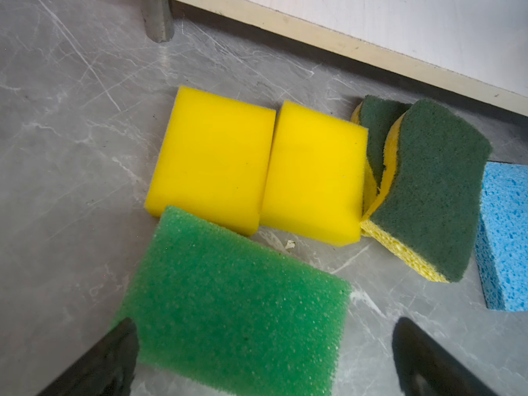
Q: Which way, rightward or leftward in the camera's view, must the blue sponge at pixel (524, 280) be slid to knock into the green sponge at pixel (238, 314)?
Options: leftward | rightward
A: leftward
Q: Assuming grippers parked at each side edge of the image and the closer one picks things up, will the left gripper pick up the blue sponge at pixel (524, 280)?
Options: no | yes
A: no
